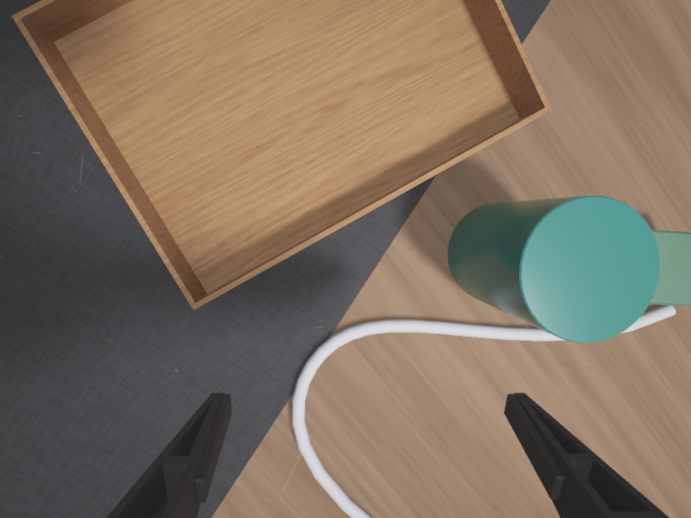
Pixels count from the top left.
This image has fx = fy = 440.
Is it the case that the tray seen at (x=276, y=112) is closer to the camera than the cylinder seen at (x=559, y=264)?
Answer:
No
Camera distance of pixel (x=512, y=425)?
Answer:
About 4.6 inches from the camera.
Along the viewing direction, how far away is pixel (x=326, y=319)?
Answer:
Depth: 8.7 inches.
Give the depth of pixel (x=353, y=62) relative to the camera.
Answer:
Roughly 8.2 inches.
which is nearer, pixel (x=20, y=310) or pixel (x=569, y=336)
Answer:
It's pixel (x=569, y=336).
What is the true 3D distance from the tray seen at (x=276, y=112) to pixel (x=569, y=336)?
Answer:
approx 6.1 inches
